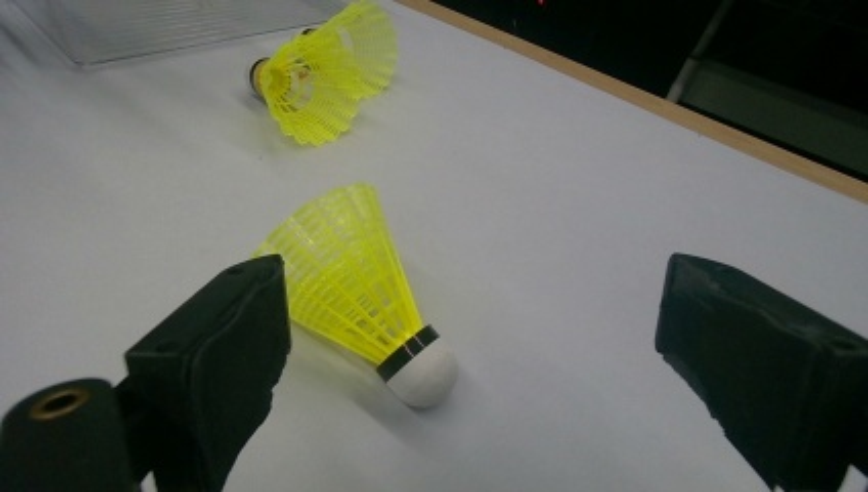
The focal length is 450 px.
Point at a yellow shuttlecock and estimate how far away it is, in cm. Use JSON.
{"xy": [349, 288], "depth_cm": 15.6}
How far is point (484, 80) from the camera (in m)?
0.383
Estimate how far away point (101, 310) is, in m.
0.176
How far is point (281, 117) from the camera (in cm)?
27.0
